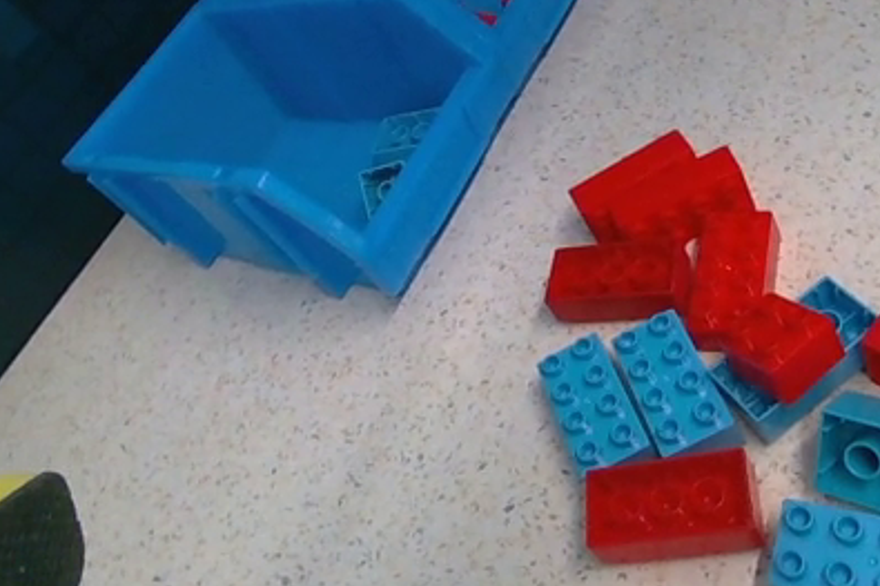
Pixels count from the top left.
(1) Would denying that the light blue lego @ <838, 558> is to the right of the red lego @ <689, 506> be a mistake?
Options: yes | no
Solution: yes
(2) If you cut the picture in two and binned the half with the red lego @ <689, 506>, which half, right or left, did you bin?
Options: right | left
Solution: right
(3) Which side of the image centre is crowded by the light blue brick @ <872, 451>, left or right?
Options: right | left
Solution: right
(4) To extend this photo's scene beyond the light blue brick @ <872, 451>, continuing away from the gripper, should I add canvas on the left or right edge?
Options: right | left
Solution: right
